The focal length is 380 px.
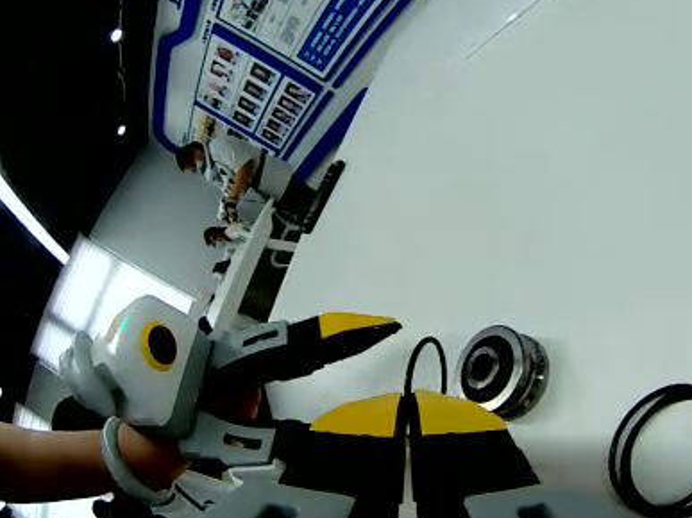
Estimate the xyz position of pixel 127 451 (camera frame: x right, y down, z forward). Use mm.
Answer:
(-151, 132, 201)

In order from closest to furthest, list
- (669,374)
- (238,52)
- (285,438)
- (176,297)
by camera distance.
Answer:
1. (669,374)
2. (285,438)
3. (238,52)
4. (176,297)

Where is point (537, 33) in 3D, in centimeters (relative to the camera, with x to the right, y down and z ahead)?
(17.1, -20.8, 27.0)

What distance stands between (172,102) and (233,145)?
1.876 metres

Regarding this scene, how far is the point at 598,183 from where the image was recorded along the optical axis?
0.509ft

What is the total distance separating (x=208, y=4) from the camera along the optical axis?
7.551 feet

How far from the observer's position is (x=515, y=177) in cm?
22.1

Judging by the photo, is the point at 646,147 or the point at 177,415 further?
the point at 177,415

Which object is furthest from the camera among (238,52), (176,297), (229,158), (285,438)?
(176,297)

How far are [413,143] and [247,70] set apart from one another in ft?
9.757

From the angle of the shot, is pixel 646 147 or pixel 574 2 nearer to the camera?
pixel 646 147

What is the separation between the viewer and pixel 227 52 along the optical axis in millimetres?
2719

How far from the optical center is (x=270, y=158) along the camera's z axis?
97.50 inches

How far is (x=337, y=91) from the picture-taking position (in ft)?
9.164

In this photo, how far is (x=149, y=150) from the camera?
4383 millimetres

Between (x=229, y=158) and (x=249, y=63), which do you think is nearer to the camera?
(x=229, y=158)

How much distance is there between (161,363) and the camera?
19.0 cm

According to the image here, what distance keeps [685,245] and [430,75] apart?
485 mm

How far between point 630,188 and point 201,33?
3.343 m

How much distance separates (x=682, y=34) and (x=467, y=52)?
0.328 meters

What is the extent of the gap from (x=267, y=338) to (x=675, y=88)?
11.02 inches

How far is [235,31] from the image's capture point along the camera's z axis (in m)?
2.485

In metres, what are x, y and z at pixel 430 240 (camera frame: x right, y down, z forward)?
(0.065, -0.014, 0.289)
